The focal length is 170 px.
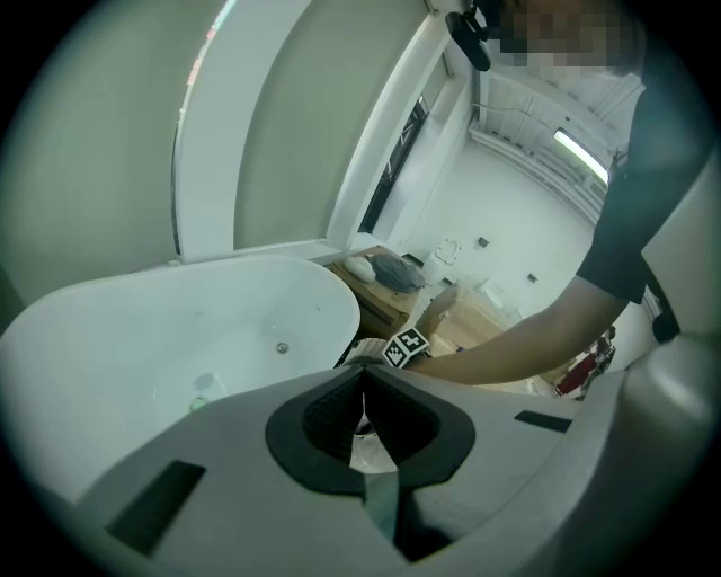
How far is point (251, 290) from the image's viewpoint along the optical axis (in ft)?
2.474

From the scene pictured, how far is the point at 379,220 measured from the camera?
2.041m

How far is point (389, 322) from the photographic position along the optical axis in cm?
83.1

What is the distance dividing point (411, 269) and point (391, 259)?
0.148 m

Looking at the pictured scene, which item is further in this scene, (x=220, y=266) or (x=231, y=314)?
(x=231, y=314)

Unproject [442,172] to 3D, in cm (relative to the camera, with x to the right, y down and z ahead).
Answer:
(122.3, -169.6, 218.1)

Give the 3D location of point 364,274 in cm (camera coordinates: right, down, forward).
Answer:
(1.5, -5.3, 88.5)

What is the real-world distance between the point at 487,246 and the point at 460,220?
0.705m

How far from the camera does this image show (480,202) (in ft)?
8.352

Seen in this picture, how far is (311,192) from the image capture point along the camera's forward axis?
0.991m

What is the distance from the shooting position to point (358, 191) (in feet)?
3.754

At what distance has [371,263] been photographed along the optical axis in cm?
105.3

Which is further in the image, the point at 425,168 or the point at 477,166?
the point at 477,166

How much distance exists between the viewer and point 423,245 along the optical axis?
3266 millimetres

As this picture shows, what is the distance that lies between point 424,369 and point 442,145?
2.386 m

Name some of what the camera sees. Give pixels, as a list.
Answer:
- white oval bathtub (135, 338)

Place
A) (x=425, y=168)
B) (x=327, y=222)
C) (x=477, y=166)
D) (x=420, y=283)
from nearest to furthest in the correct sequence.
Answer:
1. (x=420, y=283)
2. (x=327, y=222)
3. (x=425, y=168)
4. (x=477, y=166)

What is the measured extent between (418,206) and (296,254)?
6.347 feet
